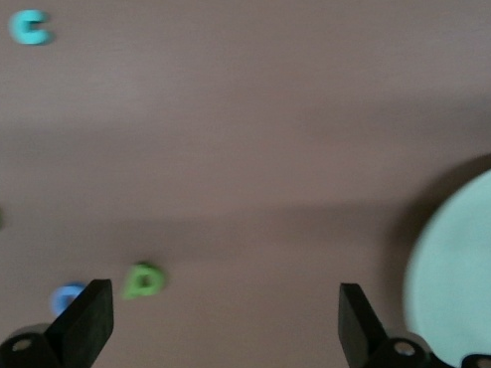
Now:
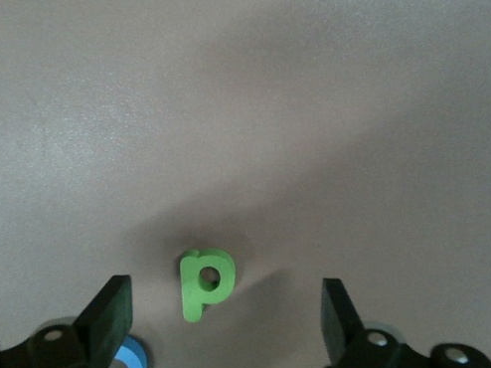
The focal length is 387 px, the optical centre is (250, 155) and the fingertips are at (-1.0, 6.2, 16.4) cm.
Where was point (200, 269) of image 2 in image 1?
[140, 275]
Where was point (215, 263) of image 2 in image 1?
[149, 275]
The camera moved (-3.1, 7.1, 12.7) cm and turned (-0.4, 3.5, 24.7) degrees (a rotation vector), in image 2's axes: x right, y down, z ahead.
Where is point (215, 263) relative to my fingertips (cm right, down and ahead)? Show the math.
Match in image 1: (149, 275)
Lens distortion: small
Without the rotation = (149, 275) rotated by (0.4, -3.5, -24.7) degrees = (184, 310)
Disparity in y = 310 - 263 = 47 px
Pixels from centre = 310 - 155 = 155 px
Depth = (focal length × move down - pixels from centre × move ahead) / disparity = (387 × 7.1 - 155 × 12.7) / 47 = (2747.7 - 1968.5) / 47 = 779.2 / 47 = 16.6 cm
Right of the camera = (x - centre x) × depth / focal length = (215 - 250) × 16.6 / 387 = -1.5 cm
Down from the camera = (y - centre y) × depth / focal length = (263 - 155) × 16.6 / 387 = 4.6 cm
Offset = (right, down, depth) - fingertips = (-1.5, 4.6, 16.6) - (-1.0, 6.2, 16.4) = (-0.5, -1.6, 0.2) cm
Between the fingers? maybe
